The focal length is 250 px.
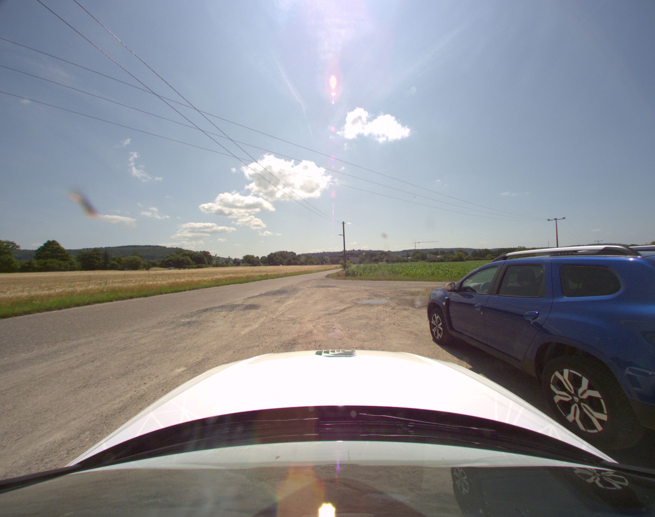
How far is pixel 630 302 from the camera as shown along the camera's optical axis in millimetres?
1843

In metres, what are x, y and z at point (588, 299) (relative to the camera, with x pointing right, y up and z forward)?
(2.22, -0.36, 2.12)

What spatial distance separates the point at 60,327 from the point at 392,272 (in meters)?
22.2

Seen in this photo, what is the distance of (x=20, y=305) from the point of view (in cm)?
880

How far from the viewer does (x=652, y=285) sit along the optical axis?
1.79m

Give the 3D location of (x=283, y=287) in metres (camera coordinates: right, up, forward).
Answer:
(-3.15, -1.95, 16.05)

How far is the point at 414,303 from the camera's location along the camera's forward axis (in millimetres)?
8971

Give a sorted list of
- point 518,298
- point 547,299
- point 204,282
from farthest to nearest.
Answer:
point 204,282 → point 518,298 → point 547,299

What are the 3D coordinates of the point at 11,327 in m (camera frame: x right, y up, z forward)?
(-7.84, -1.70, 5.99)

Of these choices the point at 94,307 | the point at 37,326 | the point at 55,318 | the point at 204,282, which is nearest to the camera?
the point at 37,326

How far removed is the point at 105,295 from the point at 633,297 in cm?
1467

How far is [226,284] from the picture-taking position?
17.8m

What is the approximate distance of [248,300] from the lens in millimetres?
10272

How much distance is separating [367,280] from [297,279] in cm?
702

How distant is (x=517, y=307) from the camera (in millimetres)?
2825

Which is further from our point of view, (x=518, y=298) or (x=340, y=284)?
(x=340, y=284)

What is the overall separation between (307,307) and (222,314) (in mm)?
2752

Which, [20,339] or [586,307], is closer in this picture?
[586,307]

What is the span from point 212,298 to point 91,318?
433cm

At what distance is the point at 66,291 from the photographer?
10.2 m

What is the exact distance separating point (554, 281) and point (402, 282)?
1526cm

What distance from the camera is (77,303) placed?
8.96 metres

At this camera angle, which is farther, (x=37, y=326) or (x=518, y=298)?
(x=37, y=326)
